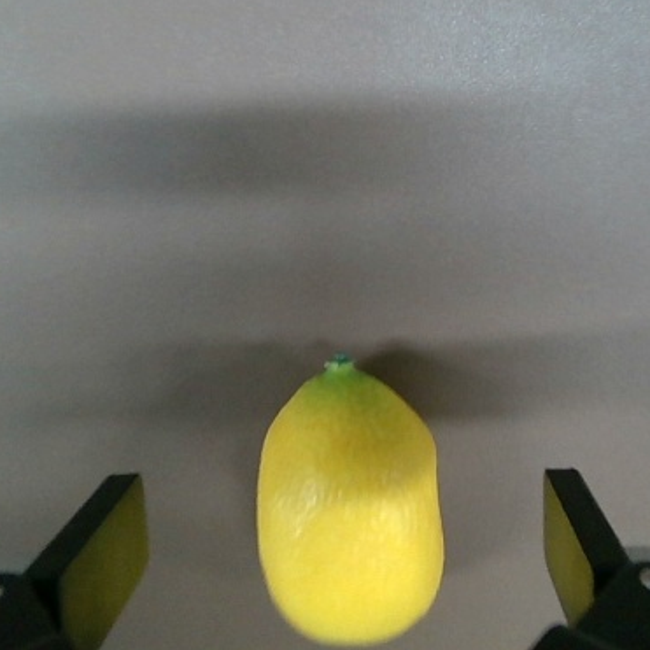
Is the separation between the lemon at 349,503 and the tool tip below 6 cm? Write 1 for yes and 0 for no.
1
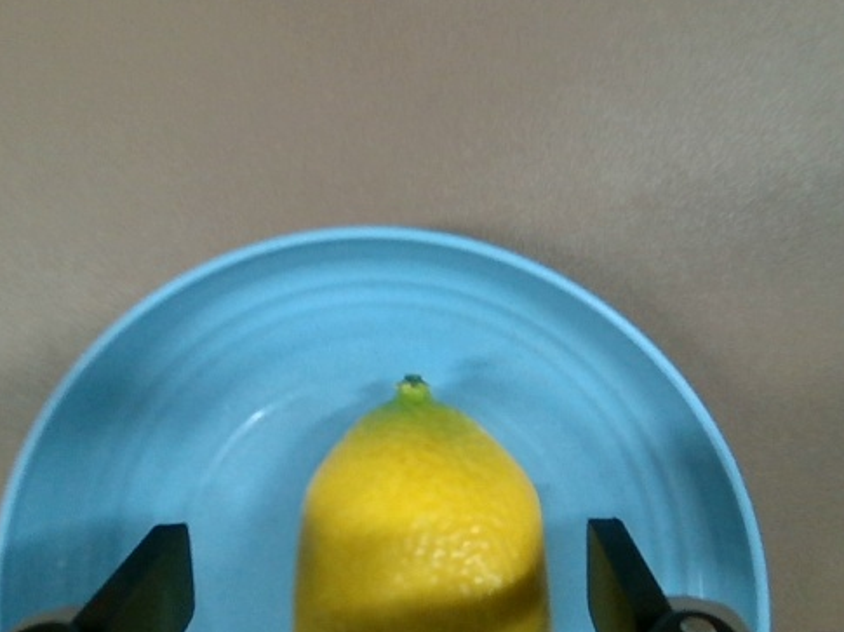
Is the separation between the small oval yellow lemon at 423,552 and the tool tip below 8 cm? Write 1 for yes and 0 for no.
1
